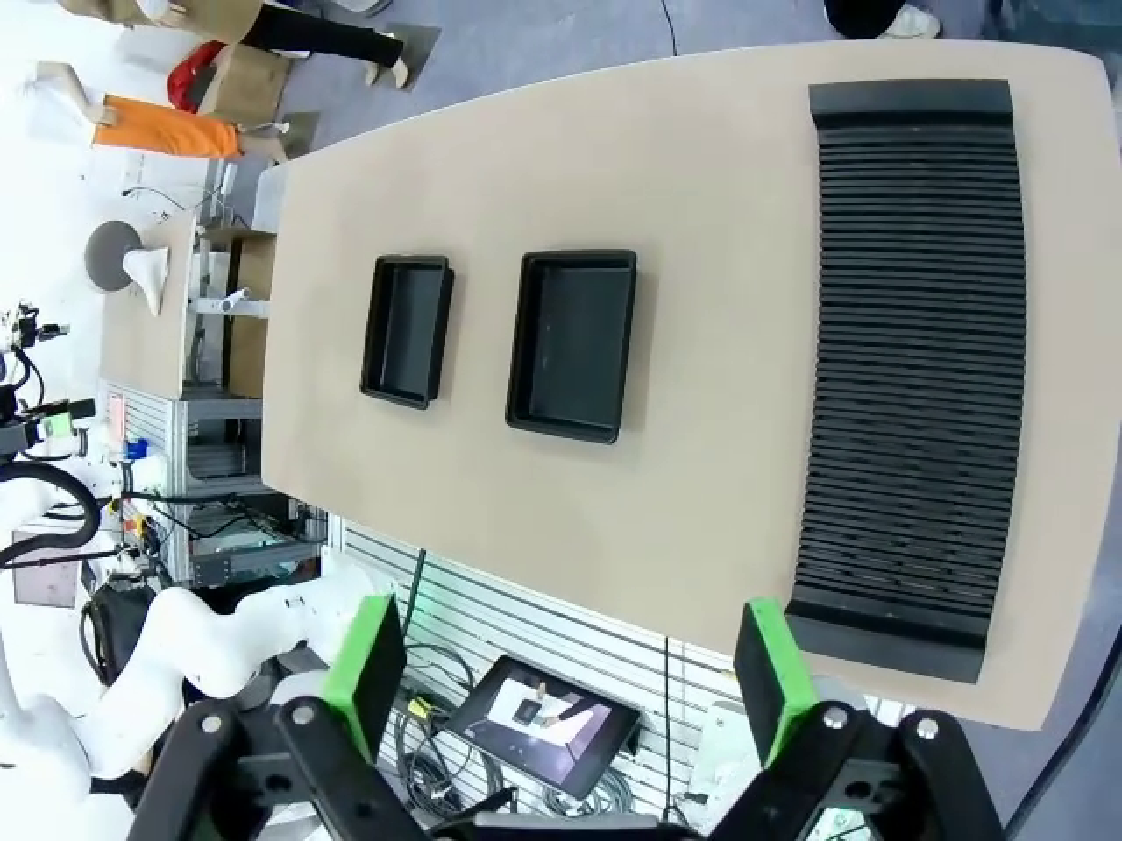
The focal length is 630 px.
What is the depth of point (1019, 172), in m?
0.386
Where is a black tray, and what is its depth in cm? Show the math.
Pixel: (574, 293)
Edges: (561, 435), (581, 252)
Apparent span = sqrt((581 - 561)**2 + (435 - 252)**2) = 184 px
Actual span ~ 19.0 cm
Distance from the camera = focal length * actual span / apparent span = 630 * 19.0 / 184 = 65.1 cm
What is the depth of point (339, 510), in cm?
92.3
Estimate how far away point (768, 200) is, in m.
0.527
